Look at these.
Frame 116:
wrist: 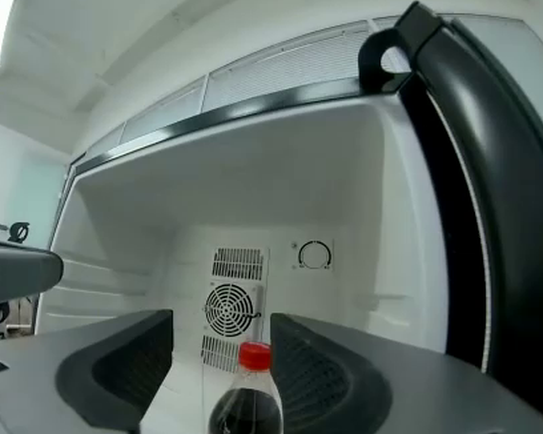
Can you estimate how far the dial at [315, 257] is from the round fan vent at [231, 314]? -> 153 millimeters
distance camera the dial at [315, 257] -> 286 millimeters
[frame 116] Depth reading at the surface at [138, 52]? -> 1690 millimeters
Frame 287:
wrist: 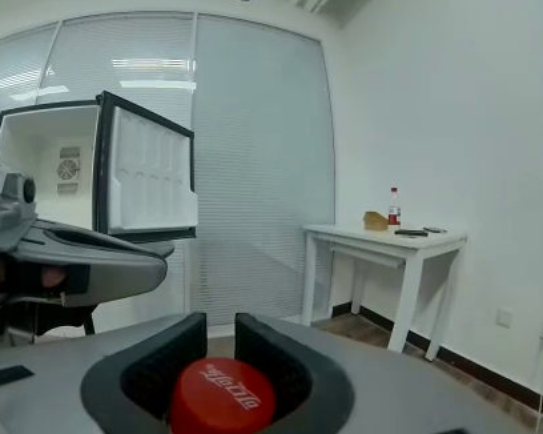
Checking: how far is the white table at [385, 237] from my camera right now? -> 833 millimeters
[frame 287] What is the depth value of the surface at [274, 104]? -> 1300 millimeters
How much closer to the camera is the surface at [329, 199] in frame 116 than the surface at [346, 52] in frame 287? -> 1209 millimeters
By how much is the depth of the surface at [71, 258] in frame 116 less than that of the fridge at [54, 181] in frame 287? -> 281 millimeters
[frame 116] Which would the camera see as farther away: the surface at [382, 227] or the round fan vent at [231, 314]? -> the round fan vent at [231, 314]
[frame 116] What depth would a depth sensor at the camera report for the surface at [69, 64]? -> 1369 millimeters
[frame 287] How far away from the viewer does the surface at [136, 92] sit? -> 920 millimeters
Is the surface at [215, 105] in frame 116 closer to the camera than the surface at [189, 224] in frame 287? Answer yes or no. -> no
